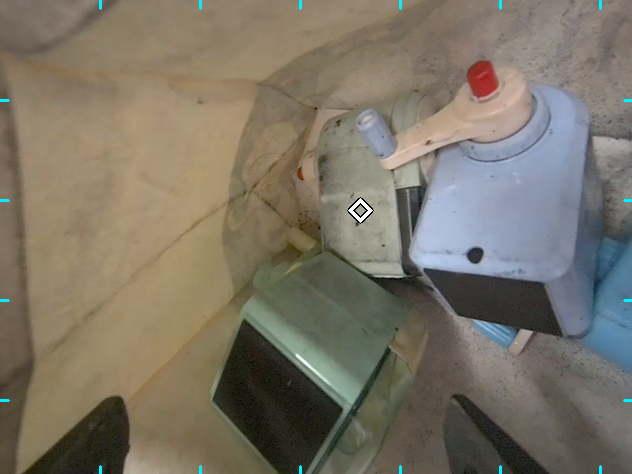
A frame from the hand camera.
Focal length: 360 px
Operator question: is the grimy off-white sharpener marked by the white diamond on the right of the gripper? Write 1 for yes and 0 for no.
1
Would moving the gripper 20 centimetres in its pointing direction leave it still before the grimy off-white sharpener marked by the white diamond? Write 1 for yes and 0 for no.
0
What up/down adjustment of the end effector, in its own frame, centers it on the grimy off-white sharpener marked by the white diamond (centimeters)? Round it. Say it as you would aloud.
Up: one centimetre.
